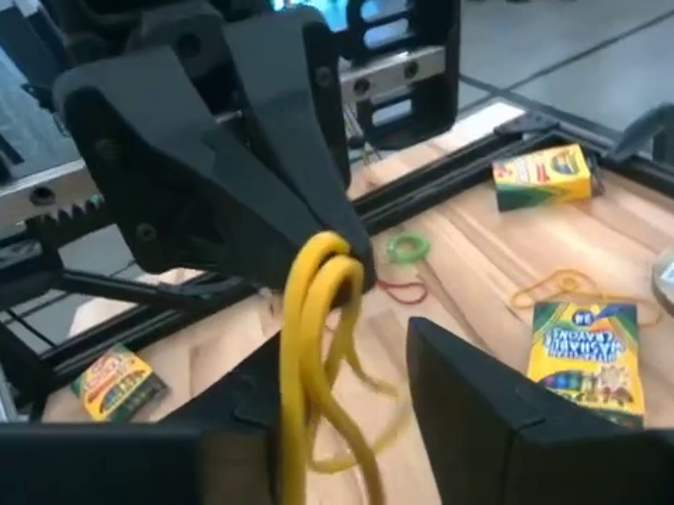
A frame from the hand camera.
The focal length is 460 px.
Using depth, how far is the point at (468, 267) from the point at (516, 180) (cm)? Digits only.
12.4

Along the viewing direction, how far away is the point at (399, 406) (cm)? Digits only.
38.0

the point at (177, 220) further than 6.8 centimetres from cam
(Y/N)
Y.

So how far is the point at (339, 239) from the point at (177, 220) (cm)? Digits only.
6.4

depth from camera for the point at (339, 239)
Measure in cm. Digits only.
8.1

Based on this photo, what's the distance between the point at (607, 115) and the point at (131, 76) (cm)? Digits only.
250.5

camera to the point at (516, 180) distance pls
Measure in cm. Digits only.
51.9

